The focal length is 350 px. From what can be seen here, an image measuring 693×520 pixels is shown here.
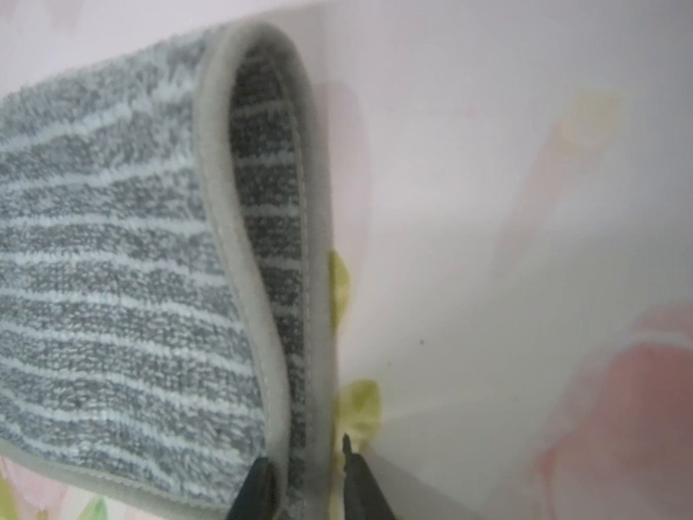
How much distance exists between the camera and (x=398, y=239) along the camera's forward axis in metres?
0.090

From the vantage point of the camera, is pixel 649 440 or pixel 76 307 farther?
pixel 76 307

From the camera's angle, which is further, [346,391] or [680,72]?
[346,391]

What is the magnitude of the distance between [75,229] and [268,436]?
80mm

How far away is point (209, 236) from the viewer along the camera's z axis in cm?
8.0

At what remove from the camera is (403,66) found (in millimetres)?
87

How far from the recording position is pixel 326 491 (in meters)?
0.098

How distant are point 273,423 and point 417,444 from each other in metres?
0.038

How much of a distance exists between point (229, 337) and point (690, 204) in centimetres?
10.1

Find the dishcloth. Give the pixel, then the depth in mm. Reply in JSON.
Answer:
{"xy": [50, 267], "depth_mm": 105}

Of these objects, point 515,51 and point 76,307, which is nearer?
point 515,51

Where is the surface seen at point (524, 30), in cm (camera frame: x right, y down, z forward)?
(3.6, -4.4, 8.1)

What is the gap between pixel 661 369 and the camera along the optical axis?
79mm

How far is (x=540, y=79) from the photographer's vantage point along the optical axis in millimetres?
81

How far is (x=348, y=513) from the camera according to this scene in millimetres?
85

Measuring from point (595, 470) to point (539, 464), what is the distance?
0.035 ft

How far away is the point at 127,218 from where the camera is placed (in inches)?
3.45

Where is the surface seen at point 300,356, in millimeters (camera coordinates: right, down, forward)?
(-13, 25, 95)
